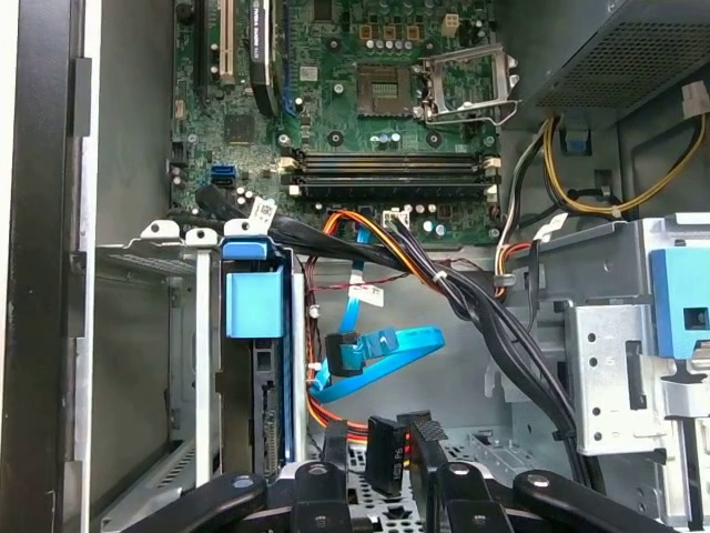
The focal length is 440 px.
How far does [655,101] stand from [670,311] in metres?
0.210

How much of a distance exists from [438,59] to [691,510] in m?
0.312

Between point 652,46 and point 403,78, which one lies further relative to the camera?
point 403,78

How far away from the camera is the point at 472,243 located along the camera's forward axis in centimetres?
33.4

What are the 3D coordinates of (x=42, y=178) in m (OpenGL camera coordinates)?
(-0.113, 0.034, -0.159)

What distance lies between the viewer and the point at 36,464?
0.494 feet

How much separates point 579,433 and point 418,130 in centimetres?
23.7

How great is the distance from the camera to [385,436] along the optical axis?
15.5cm

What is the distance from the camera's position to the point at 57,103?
16.2 centimetres

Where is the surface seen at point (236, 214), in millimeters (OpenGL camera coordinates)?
(-67, 33, -257)

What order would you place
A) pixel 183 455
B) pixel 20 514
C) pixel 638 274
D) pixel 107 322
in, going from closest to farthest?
1. pixel 20 514
2. pixel 638 274
3. pixel 107 322
4. pixel 183 455

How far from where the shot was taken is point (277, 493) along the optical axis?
0.109 metres

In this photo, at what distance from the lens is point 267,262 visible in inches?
7.40

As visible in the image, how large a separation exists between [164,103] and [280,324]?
0.219 meters

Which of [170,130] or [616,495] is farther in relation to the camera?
[170,130]

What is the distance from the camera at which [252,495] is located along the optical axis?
0.100m

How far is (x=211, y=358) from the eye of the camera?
0.590ft
